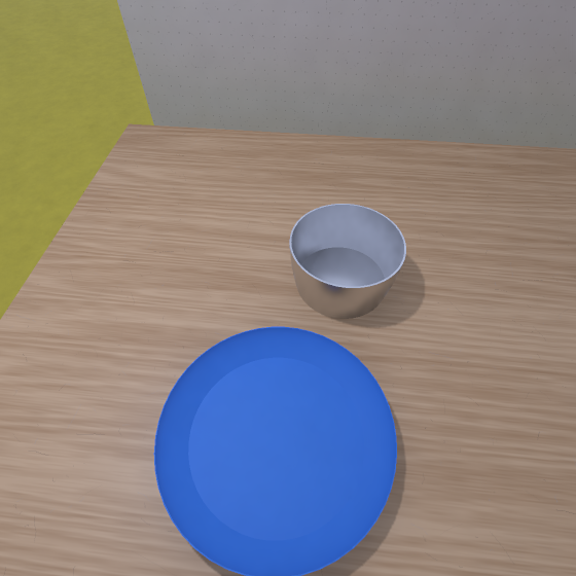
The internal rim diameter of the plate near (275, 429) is 24.4 cm.
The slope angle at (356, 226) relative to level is 84°.
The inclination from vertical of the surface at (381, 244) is 7°.
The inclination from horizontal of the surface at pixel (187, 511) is 40°.
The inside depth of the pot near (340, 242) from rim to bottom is 7.6 cm.
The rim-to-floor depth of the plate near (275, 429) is 2.6 cm.
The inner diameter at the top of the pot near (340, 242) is 14.2 cm.
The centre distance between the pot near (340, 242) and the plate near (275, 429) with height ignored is 23.3 cm.
